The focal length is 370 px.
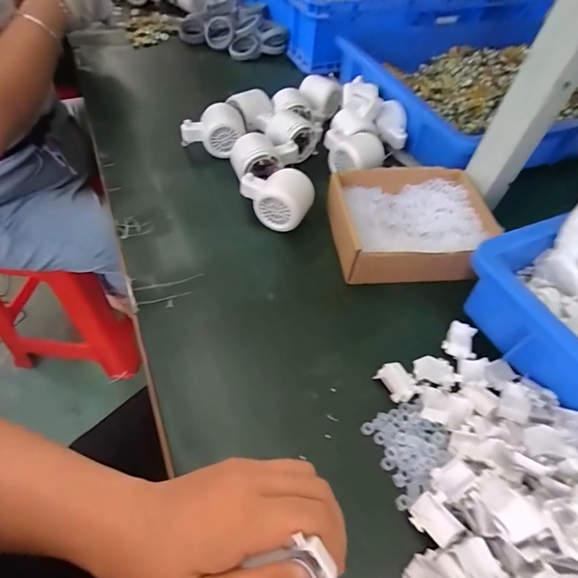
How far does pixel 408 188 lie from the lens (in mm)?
459

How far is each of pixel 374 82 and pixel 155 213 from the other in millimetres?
409

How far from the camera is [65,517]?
223 millimetres

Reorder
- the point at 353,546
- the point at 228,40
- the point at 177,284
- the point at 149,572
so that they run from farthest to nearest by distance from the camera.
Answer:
the point at 228,40
the point at 177,284
the point at 353,546
the point at 149,572

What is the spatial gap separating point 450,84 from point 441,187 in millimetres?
338

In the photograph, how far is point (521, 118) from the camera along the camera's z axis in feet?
1.23

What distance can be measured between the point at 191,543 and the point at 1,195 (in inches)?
26.75

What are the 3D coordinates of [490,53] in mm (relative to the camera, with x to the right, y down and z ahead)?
(364, -424, 670)

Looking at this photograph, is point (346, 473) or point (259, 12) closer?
point (346, 473)

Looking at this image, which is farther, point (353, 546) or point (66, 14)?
point (66, 14)

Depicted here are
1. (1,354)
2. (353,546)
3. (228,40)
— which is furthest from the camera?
(1,354)

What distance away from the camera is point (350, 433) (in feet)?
1.00

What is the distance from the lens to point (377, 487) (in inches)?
11.16

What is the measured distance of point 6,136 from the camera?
0.48 m

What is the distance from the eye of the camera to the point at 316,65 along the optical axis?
703 mm

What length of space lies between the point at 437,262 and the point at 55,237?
0.62m

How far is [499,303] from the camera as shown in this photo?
33.9 centimetres

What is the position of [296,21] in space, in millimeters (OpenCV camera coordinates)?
(15, -511, 711)

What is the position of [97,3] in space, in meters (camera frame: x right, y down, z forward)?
(-0.279, -0.416, 0.541)

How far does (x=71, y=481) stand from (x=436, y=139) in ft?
1.88

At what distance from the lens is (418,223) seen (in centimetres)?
44.7

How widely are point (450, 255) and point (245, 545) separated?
309 millimetres

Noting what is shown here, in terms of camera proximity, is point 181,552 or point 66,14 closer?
point 181,552
